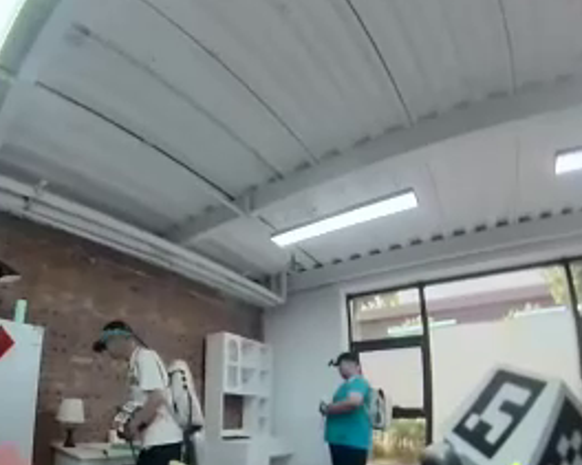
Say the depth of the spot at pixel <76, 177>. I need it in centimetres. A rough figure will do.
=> 254 centimetres
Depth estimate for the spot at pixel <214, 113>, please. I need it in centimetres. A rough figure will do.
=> 235 centimetres
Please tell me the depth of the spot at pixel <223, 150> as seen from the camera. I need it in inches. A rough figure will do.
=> 106 inches
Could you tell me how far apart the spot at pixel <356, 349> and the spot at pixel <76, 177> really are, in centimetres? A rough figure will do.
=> 395 centimetres
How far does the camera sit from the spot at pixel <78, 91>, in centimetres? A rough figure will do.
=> 190 centimetres
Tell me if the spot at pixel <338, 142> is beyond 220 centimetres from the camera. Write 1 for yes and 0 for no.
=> 1
